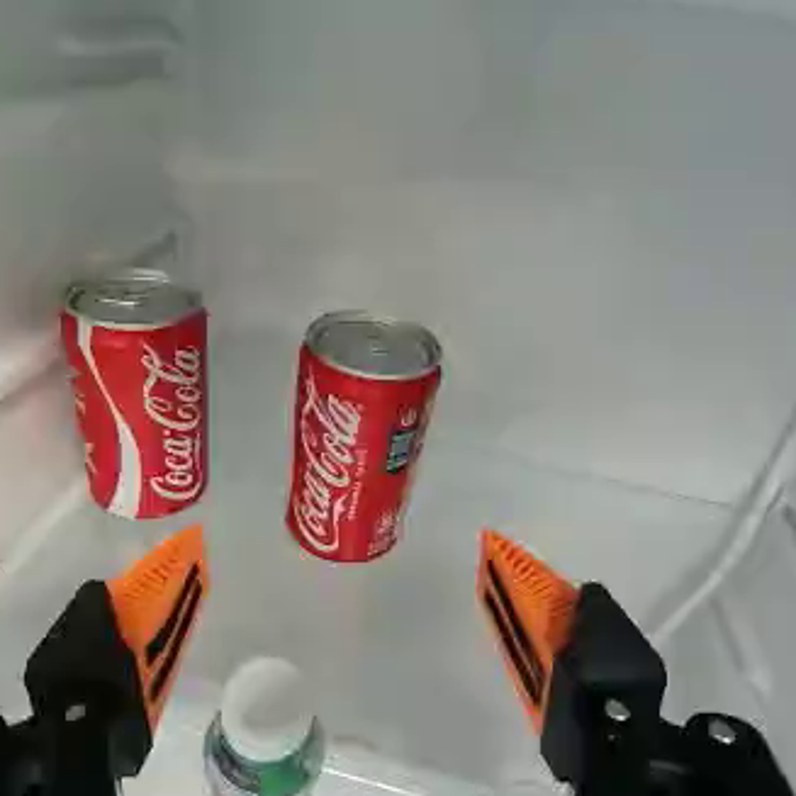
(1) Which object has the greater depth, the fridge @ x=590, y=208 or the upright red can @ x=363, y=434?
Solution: The fridge
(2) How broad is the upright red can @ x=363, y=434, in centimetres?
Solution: About 5.6 centimetres
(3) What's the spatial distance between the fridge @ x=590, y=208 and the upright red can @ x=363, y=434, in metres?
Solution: About 0.169 metres
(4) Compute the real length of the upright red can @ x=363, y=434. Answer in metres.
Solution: About 0.110 metres
